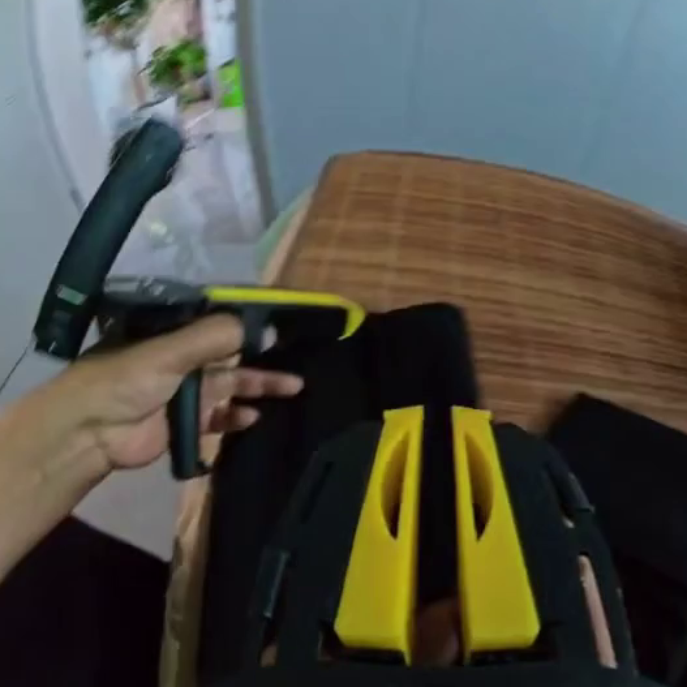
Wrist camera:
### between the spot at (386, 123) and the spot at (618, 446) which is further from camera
The more distant is the spot at (386, 123).

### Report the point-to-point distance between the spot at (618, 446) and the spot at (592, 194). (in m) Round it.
Approximately 0.47 m.

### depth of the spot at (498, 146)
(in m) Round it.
About 1.07 m.

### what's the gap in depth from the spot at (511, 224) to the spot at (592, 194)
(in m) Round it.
Roughly 0.06 m farther from the camera.

